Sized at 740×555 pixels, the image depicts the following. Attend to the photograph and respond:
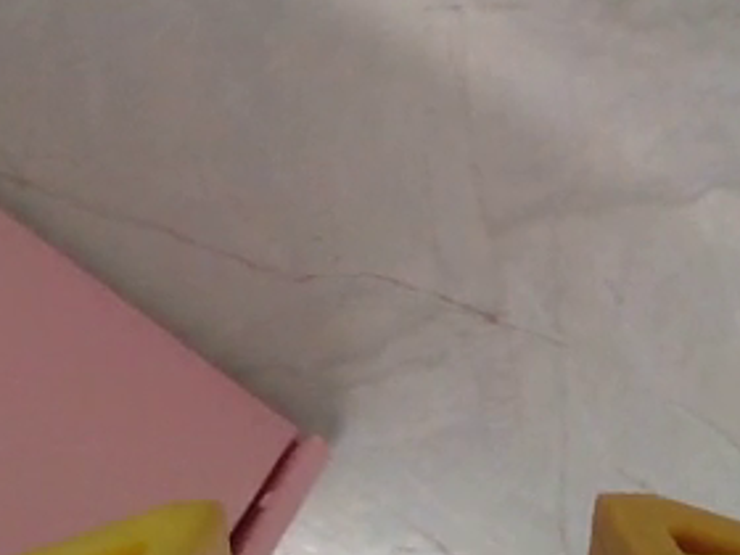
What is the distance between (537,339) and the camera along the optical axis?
197mm

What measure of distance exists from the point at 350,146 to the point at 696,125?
0.209 ft

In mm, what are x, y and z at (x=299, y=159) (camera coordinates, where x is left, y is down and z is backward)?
(13, -23, -197)

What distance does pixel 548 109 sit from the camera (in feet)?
0.62

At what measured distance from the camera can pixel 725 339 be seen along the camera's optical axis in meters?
0.19

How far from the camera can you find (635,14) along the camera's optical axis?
183 mm

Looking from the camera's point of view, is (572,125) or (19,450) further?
(572,125)

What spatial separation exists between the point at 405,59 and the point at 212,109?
38 mm

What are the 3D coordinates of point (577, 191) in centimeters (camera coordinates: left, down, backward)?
(-3.8, -1.6, -19.0)

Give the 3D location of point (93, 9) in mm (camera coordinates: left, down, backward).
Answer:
(53, -52, -197)

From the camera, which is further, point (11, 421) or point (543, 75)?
point (543, 75)

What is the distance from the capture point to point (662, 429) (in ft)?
0.65

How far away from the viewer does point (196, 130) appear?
0.20 metres

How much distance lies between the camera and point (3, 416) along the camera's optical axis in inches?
5.92

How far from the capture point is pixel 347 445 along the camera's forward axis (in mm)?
206

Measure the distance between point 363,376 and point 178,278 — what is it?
0.04 meters

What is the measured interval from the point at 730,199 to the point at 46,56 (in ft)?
0.44

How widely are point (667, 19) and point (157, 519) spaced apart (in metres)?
0.14

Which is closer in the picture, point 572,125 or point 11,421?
point 11,421

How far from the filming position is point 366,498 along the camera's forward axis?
0.21m
